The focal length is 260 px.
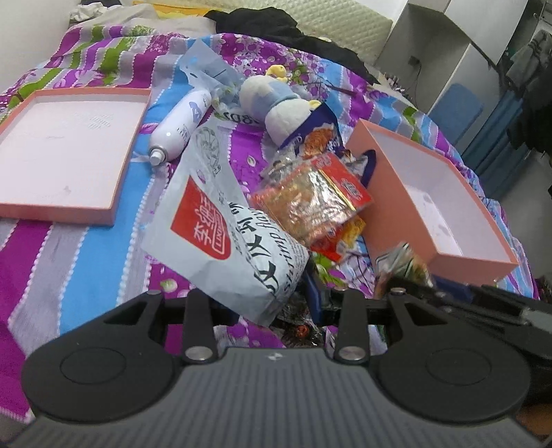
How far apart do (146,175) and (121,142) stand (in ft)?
0.304

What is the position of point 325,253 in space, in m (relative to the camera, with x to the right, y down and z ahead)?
(0.070, 0.043, 0.367)

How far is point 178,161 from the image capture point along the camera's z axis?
38.5 cm

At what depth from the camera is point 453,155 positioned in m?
0.876

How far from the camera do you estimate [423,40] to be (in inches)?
61.10

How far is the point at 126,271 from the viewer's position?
245 millimetres

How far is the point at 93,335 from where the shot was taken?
5.8cm

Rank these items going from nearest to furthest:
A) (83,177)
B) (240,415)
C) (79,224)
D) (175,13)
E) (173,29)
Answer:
(240,415) < (79,224) < (83,177) < (173,29) < (175,13)

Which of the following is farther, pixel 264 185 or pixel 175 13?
pixel 175 13

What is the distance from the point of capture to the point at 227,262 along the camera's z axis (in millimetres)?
91

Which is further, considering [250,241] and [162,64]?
[162,64]

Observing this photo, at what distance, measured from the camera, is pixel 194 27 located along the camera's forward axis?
0.767 m

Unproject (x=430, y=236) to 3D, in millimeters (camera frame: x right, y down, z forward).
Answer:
(187, 16, 276)

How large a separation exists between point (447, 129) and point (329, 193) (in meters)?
1.783

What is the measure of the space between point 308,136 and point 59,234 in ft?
1.364

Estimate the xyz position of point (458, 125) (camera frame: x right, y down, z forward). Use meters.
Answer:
(1.315, -0.695, 1.427)

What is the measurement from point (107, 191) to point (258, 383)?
34.9 centimetres

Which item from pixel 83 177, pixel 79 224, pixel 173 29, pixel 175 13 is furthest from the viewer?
pixel 175 13

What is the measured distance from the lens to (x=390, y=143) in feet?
1.735

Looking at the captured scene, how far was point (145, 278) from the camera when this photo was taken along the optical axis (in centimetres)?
24.9

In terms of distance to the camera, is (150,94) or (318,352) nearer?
(318,352)

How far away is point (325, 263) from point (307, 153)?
20.3 centimetres

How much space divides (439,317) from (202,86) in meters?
0.563
